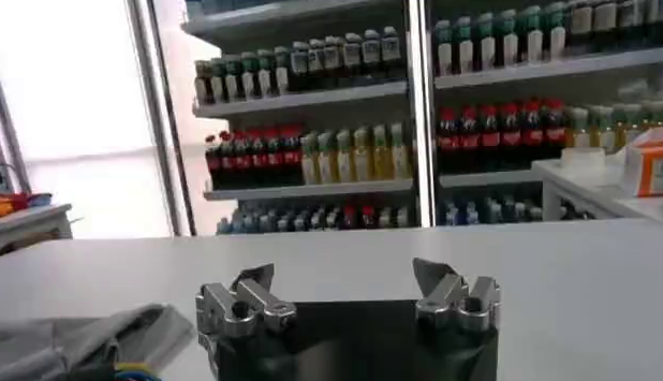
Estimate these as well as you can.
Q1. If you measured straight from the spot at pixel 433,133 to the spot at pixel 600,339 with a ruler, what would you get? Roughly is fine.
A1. about 96 cm

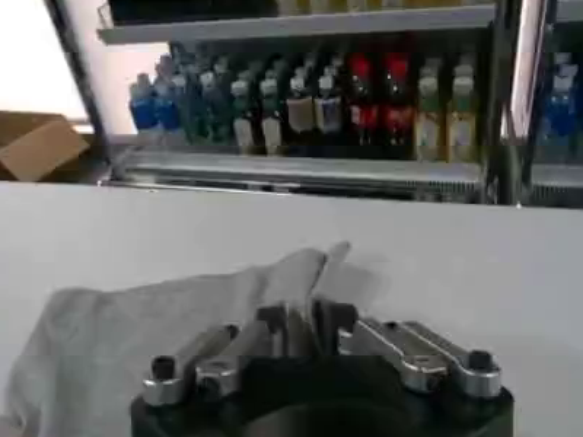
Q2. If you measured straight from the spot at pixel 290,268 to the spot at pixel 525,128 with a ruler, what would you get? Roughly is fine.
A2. about 80 cm

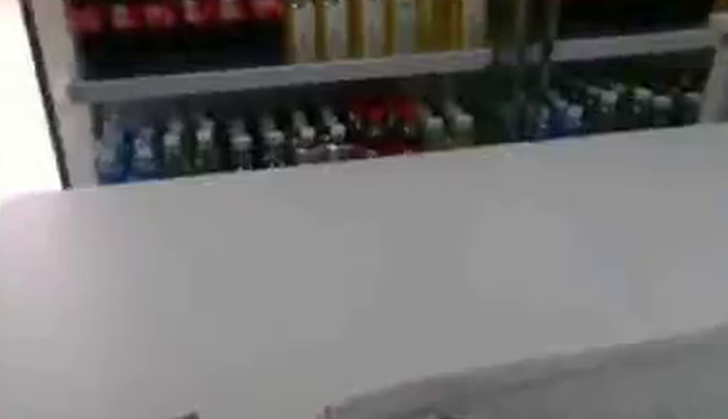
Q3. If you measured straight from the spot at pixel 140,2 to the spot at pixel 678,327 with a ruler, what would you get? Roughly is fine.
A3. about 114 cm

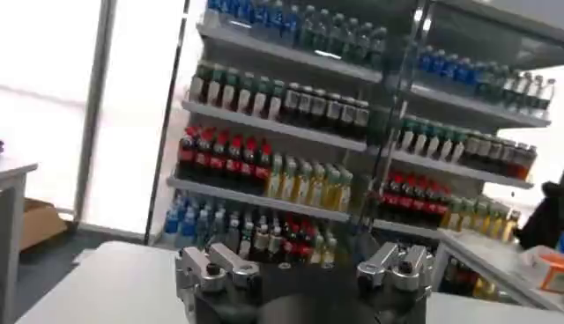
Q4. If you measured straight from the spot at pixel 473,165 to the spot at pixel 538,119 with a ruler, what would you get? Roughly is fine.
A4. about 42 cm

